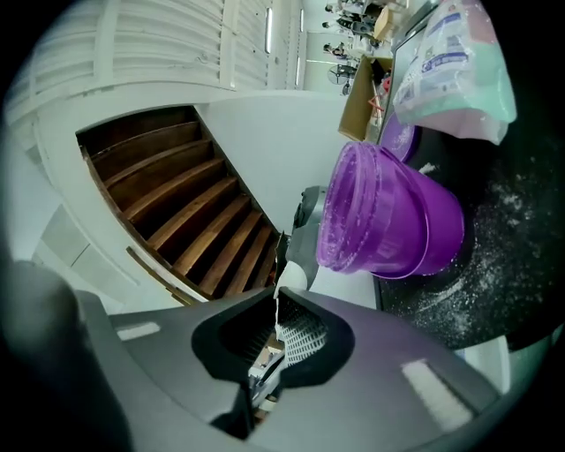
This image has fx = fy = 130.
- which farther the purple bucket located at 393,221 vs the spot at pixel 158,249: The spot at pixel 158,249
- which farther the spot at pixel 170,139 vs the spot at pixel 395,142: The spot at pixel 170,139
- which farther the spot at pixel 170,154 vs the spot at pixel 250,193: The spot at pixel 250,193
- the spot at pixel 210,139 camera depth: 127.1 centimetres
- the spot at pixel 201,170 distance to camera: 113.9 centimetres
